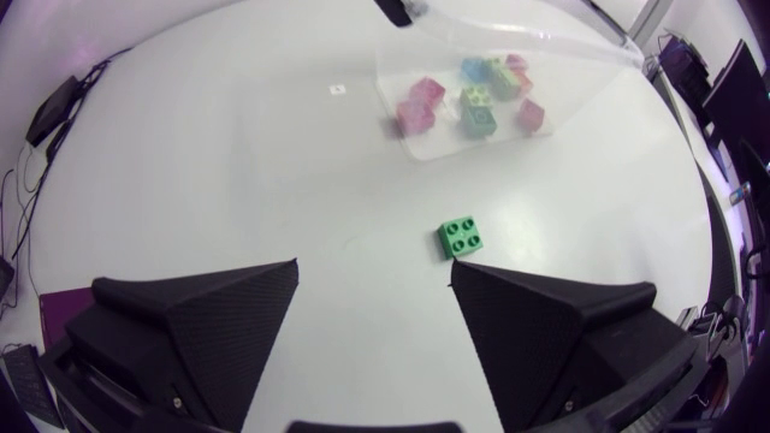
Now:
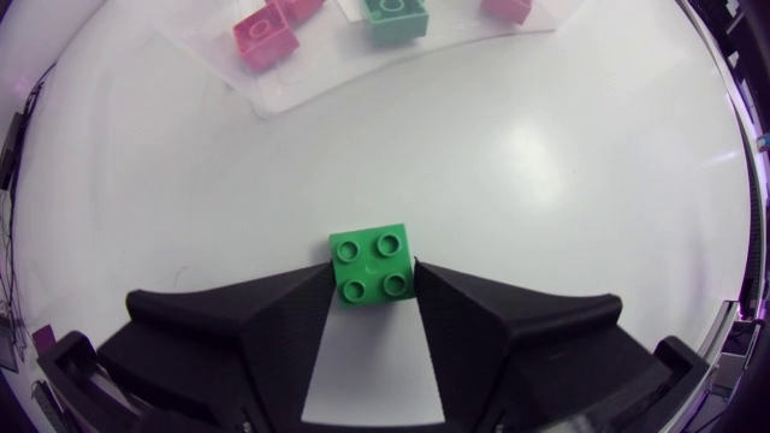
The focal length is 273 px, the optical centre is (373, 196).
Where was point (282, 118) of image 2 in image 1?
[421, 164]
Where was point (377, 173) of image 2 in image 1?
[470, 199]
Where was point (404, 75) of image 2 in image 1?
[480, 154]
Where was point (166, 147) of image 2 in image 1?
[335, 162]
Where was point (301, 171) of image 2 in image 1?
[434, 193]
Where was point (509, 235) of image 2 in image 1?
[526, 234]
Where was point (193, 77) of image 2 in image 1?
[352, 123]
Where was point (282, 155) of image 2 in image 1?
[423, 183]
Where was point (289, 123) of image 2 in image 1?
[426, 168]
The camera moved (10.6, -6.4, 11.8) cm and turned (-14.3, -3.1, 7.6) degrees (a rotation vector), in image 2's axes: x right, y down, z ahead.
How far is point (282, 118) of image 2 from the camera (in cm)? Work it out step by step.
In image 1: (421, 164)
Lens distortion: small
Corrected for the turn = (421, 164) rotated by (14.3, 3.1, -7.6) degrees = (430, 83)
Shift in x = 430 - 282 = 148 px
Pixels from centre = 430 - 373 = 57 px
Depth = (focal length × move right - pixels from centre × move ahead) / shift = (273 × 10.6 - 57 × 11.8) / 148 = (2893.8 - 672.6) / 148 = 2221.2 / 148 = 15.0 cm
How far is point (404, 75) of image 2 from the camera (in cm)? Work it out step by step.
In image 1: (480, 154)
Lens distortion: too large to triangulate
Depth by eye ≈ 14.2 cm
